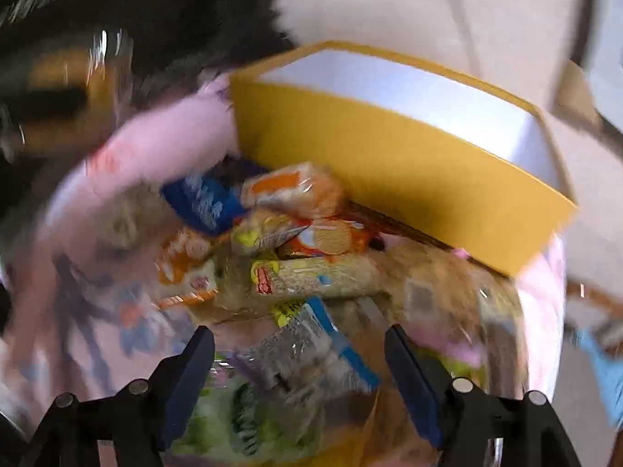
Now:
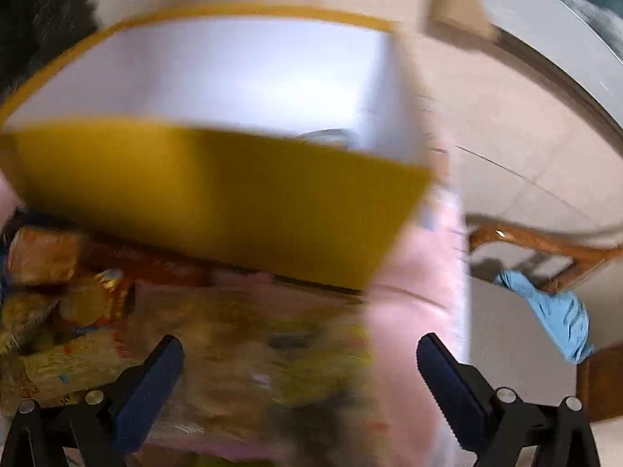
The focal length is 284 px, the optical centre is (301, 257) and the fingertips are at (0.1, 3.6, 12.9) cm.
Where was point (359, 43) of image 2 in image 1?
[512, 115]
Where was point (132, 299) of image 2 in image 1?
[379, 241]
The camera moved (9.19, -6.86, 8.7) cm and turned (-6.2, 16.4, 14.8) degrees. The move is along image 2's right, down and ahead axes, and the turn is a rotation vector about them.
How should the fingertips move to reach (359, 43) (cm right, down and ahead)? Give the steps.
Match in image 1: (512, 115)
Lens distortion: too large to triangulate
Estimated depth ~ 21.3 cm
Right of the camera ~ 5.7 cm
Down from the camera ~ -20.8 cm
Offset = (right, down, depth) - fingertips = (5.7, -20.8, 21.3) - (0.1, 3.6, 12.9) = (5.6, -24.4, 8.4) cm
Between the fingers? no
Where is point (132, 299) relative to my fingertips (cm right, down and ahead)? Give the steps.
Match in image 1: (379, 241)
Lens distortion: too large to triangulate
Estimated depth ~ 15.3 cm
Right of the camera ~ -10.5 cm
Down from the camera ~ 2.6 cm
Offset = (right, down, depth) - fingertips = (-10.5, 2.6, 15.3) - (0.1, 3.6, 12.9) = (-10.6, -1.0, 2.4) cm
Between the fingers? no
